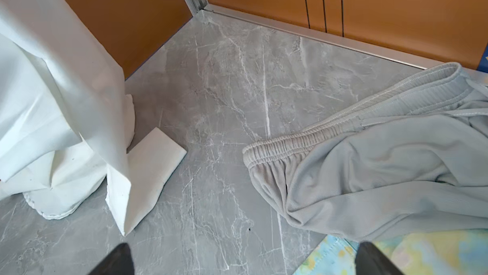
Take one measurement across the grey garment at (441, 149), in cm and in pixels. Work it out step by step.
True span: about 18.7 cm
Opposite edges: (437, 66), (445, 230)
Span in the image = sqrt((445 - 437)^2 + (230 - 66)^2) = 164 px
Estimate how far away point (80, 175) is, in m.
0.41
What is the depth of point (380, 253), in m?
0.08
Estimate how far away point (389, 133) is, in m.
0.32
